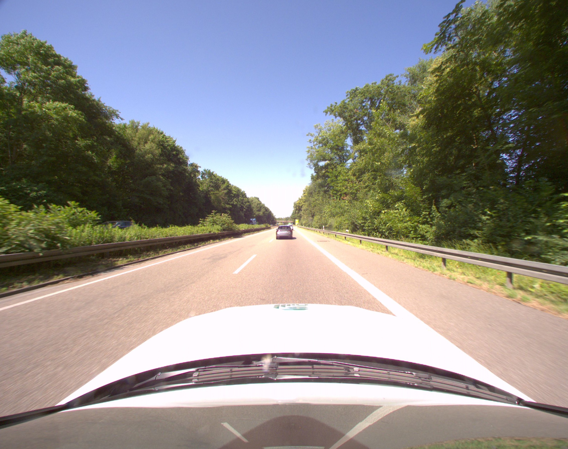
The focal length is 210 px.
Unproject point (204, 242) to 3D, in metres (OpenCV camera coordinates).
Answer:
(-6.65, 1.50, 16.85)

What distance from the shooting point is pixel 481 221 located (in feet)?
27.3

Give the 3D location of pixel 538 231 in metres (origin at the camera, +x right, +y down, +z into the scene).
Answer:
(7.44, 0.24, 6.33)

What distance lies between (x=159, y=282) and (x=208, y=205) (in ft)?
202

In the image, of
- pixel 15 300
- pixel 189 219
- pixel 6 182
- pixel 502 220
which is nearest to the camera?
pixel 15 300

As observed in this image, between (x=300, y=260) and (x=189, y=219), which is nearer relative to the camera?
(x=300, y=260)

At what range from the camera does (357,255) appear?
1032 cm

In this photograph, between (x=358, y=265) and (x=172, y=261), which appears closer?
(x=358, y=265)

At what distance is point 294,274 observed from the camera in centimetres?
645

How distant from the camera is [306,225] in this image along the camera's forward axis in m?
72.3

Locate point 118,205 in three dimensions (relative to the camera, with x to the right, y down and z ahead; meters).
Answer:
(-23.63, -2.47, 29.57)

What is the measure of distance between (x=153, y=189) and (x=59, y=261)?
30442 millimetres

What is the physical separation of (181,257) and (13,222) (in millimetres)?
5110

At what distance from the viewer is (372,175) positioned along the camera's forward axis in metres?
23.8

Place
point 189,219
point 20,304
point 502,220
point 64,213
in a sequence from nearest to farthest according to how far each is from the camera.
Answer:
point 20,304
point 502,220
point 64,213
point 189,219

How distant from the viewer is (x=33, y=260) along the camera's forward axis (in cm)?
575

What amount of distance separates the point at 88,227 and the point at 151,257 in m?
2.63

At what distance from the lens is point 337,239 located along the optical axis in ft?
64.6

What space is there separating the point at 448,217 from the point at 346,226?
1543 cm

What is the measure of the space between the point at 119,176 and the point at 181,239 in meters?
36.9

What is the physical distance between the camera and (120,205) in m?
29.7

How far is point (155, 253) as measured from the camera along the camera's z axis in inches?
426

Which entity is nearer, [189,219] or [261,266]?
[261,266]
